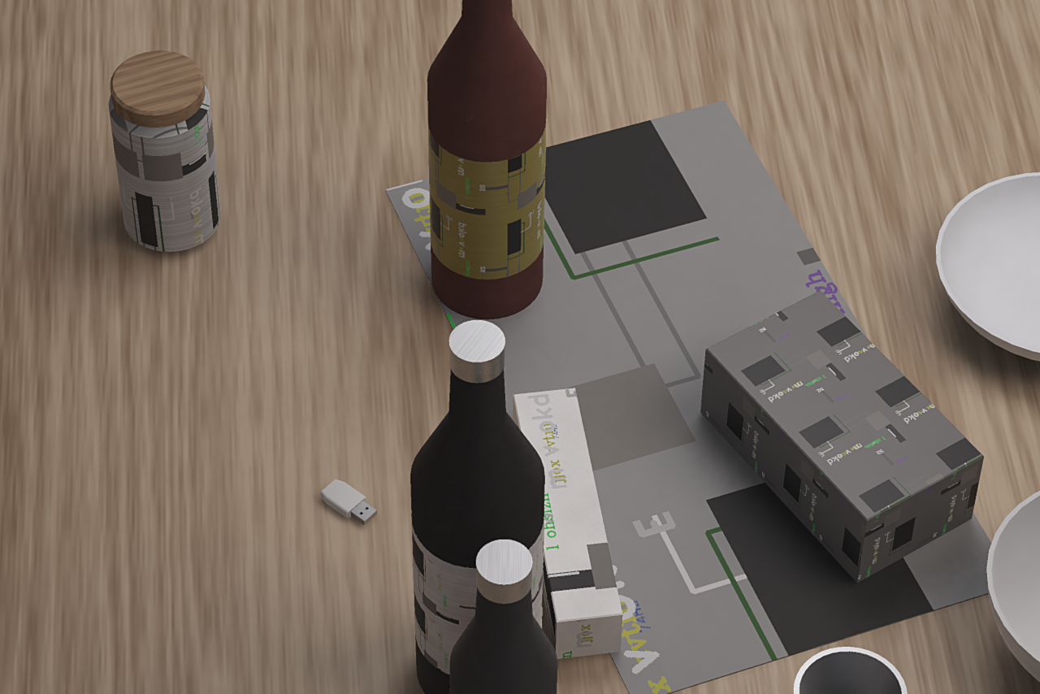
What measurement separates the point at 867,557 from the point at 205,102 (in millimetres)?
530

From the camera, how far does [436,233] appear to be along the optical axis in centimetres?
196.7

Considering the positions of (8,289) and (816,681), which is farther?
(8,289)

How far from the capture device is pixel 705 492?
1.906 m

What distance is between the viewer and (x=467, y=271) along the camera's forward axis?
1970mm

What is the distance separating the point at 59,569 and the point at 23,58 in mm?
469

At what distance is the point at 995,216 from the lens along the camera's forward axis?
2.040m

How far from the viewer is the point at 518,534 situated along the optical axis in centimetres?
166.8

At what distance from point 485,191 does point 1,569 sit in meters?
0.388

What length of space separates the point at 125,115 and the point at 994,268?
596mm

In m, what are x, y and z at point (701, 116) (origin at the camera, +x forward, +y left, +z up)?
(2.133, -0.130, 0.165)

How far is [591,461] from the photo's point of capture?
6.307 feet

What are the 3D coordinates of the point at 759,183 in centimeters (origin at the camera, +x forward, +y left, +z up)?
(208.9, -16.8, 11.5)

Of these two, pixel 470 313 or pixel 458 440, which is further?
pixel 470 313

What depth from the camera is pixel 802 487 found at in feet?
6.129

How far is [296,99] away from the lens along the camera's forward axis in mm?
2143

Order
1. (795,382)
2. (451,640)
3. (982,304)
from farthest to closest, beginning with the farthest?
(982,304), (795,382), (451,640)

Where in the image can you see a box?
[840,435]
